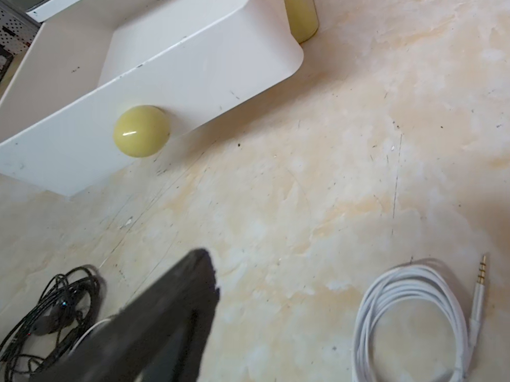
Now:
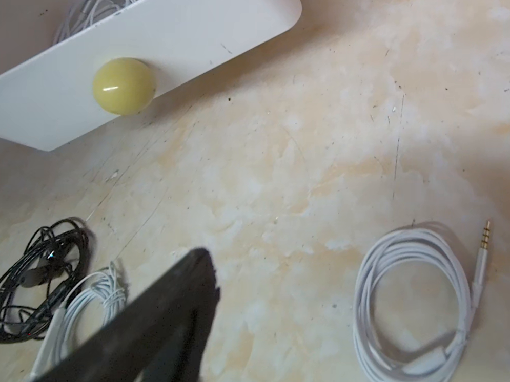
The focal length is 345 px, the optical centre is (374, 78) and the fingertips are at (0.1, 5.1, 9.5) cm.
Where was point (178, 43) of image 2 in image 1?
[191, 91]
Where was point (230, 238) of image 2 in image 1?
[235, 281]
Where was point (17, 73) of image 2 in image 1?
[49, 122]
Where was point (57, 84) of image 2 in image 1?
[83, 131]
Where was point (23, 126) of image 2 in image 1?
[50, 172]
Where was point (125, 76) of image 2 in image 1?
[143, 122]
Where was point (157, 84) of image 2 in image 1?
[171, 129]
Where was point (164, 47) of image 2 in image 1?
[179, 95]
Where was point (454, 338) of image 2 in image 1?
[451, 377]
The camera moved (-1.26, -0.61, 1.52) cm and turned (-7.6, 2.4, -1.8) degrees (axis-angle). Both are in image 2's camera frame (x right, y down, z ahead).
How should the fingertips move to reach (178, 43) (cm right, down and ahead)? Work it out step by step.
Match in image 1: (191, 91)
Lens distortion: small
Corrected for the turn = (191, 91) rotated by (7.6, -2.4, 1.8) degrees = (171, 39)
Disparity in x = 171 - 178 = -7 px, too small to triangulate
Estimated depth ≈ 19.5 cm
Right of the camera ≈ -11.2 cm
Down from the camera ≈ -1.8 cm
From the fingertips = (right, down, depth) - fingertips = (-11.2, -1.8, 19.5) - (0.1, 5.1, 9.5) = (-11.3, -6.9, 10.0) cm
Would the fingertips close on that exact spot? no
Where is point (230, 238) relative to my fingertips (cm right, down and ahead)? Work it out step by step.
Match in image 1: (235, 281)
Lens distortion: small, but non-square pixels can throw off triangulation
Estimated depth ≈ 23.6 cm
Right of the camera ≈ -9.9 cm
Down from the camera ≈ 10.3 cm
From the fingertips = (right, down, depth) - fingertips = (-9.9, 10.3, 23.6) - (0.1, 5.1, 9.5) = (-10.0, 5.2, 14.1) cm
Would the fingertips close on that exact spot? no
